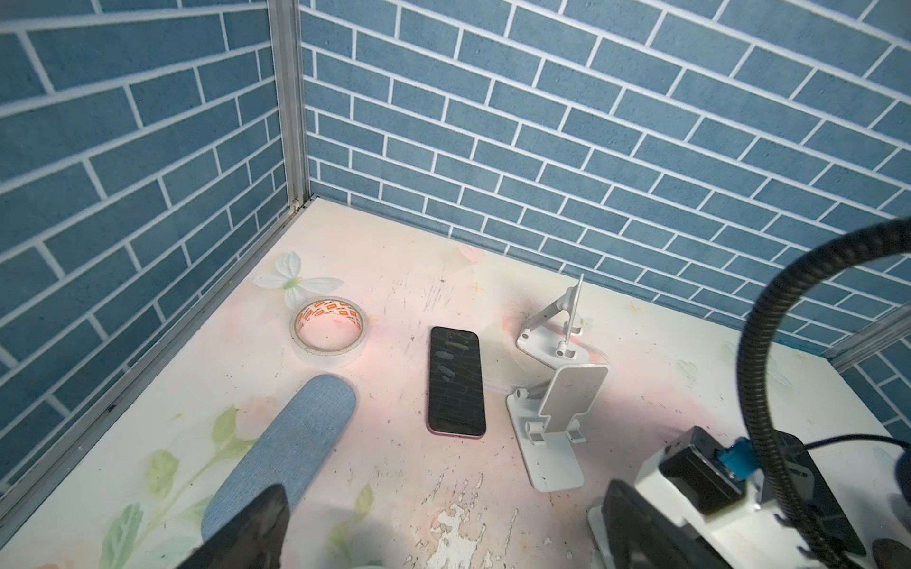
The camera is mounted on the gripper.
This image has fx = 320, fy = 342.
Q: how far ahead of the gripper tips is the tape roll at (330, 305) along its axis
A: around 33 cm
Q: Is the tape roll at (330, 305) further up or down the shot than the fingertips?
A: up
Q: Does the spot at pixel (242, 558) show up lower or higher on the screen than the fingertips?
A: lower
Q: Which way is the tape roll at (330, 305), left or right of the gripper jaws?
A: left
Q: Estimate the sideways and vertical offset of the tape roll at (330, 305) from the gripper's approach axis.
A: left 15 cm, then down 10 cm
